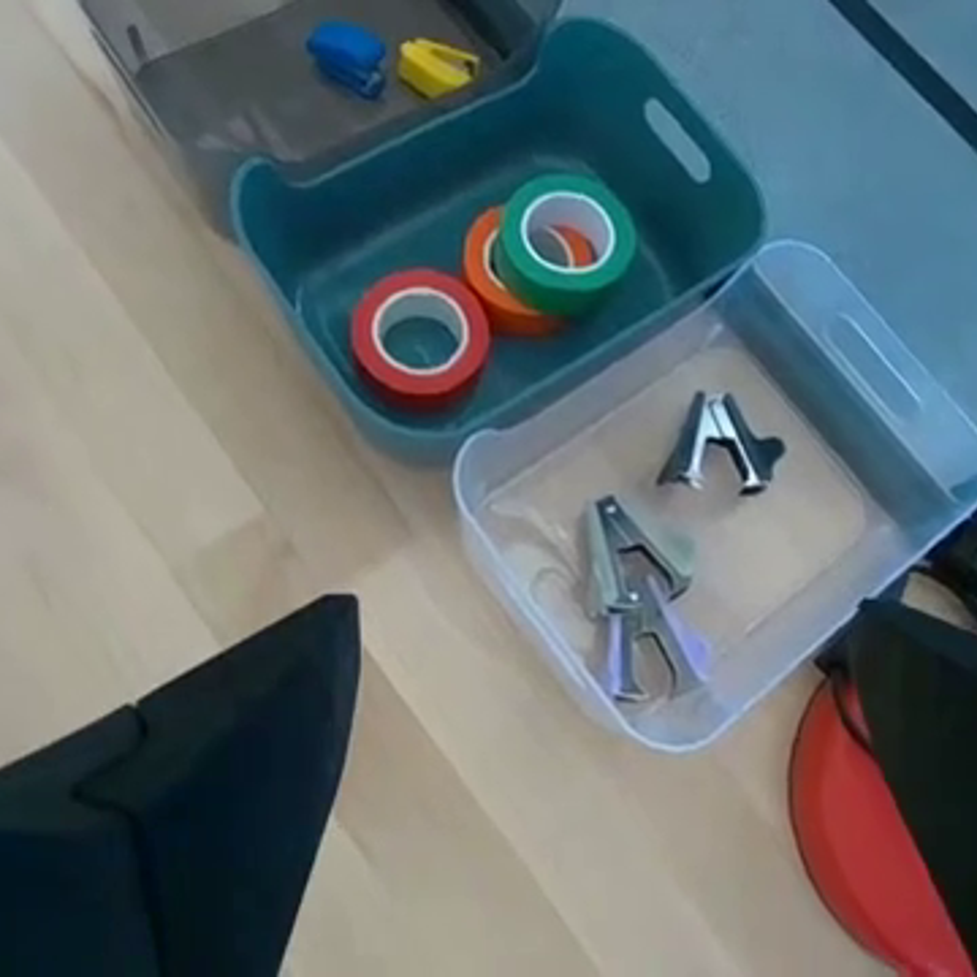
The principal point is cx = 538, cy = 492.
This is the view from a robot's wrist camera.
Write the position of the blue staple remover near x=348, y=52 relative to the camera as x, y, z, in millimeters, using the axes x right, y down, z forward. [-93, -218, 443]
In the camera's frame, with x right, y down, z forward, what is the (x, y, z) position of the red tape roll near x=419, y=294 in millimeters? [-52, -87, 403]
